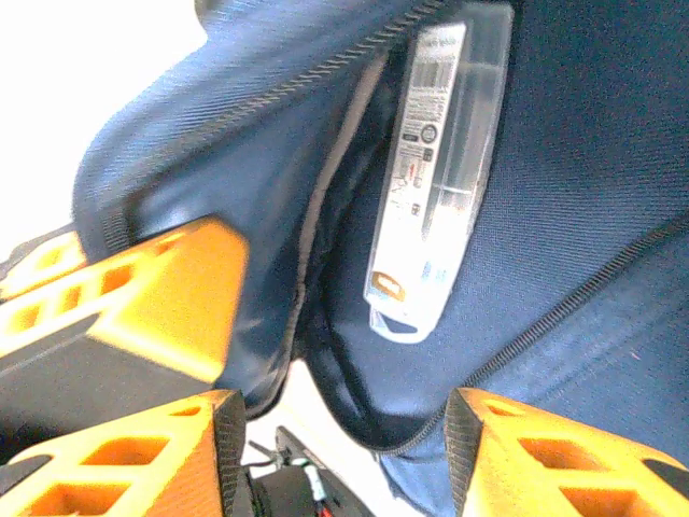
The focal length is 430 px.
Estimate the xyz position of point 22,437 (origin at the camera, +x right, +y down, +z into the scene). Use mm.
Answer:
(-79, 45, 104)

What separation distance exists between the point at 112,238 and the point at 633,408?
15.4 centimetres

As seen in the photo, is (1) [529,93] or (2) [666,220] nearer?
(2) [666,220]

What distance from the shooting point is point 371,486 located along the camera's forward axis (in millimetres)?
383

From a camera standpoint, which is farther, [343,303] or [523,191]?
[343,303]

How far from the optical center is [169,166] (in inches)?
4.15

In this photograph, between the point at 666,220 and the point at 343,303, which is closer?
the point at 666,220

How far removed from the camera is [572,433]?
7.0 cm

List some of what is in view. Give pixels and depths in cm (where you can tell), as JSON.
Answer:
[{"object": "clear plastic case", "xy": [436, 172]}, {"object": "bag", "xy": [581, 162], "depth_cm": 12.9}]

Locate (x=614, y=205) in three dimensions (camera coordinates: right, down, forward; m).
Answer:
(0.079, -0.015, 0.122)

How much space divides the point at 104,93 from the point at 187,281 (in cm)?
61.9

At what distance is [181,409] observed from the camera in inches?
3.15

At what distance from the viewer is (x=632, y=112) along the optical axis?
0.117 m

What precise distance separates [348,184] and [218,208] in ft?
0.367

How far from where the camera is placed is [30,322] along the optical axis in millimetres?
103

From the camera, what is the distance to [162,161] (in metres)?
0.102

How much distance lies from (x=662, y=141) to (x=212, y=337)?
129 mm

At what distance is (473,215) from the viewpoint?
159 millimetres
